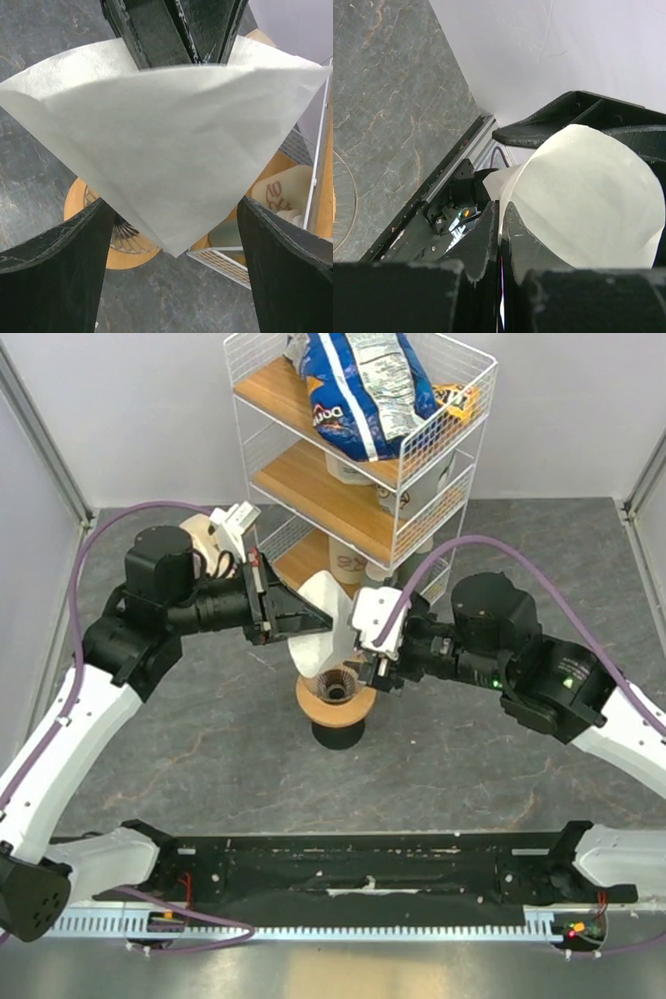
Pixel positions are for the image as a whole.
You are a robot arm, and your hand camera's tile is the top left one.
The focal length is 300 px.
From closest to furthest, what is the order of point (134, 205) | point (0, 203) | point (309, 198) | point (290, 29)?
point (134, 205), point (309, 198), point (0, 203), point (290, 29)

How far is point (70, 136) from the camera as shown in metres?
0.082

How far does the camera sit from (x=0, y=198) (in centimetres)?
41.9

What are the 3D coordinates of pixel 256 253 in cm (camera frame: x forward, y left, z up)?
(11.3, -3.5, -3.3)

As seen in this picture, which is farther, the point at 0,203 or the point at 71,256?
the point at 0,203

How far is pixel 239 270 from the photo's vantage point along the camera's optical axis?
468mm

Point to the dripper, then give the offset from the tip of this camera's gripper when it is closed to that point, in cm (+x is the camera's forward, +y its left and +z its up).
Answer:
(128, 257), offset (16.8, 4.4, -7.8)

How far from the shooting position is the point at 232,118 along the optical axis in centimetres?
8.4

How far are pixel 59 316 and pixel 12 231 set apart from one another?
379 mm

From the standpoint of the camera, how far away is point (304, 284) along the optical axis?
7.0 centimetres

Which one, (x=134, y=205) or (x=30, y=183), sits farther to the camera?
(x=30, y=183)

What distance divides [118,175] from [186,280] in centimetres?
43.2

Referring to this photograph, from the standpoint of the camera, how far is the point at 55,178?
0.456 m

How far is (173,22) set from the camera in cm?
12.5

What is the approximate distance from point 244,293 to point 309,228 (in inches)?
10.75

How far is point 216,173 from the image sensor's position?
0.336 feet

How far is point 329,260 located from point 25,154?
45.7cm

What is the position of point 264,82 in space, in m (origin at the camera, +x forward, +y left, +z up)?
(0.079, -0.026, 0.022)
